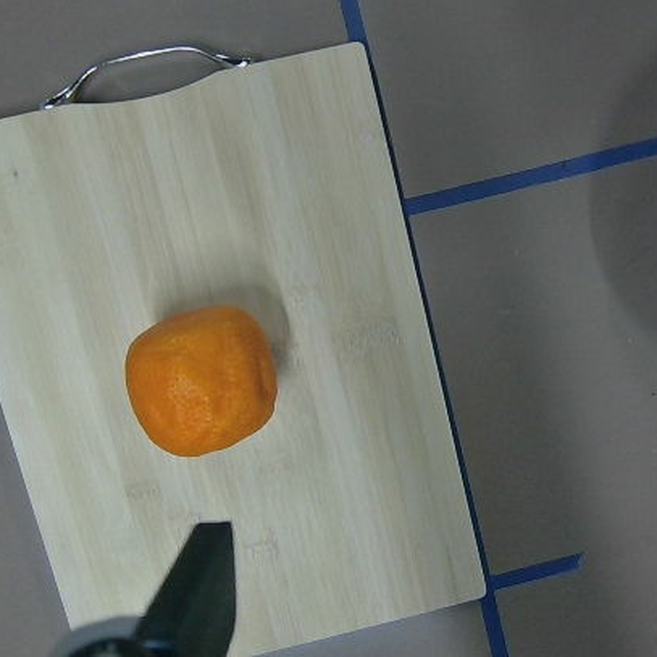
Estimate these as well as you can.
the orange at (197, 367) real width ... 0.070 meters
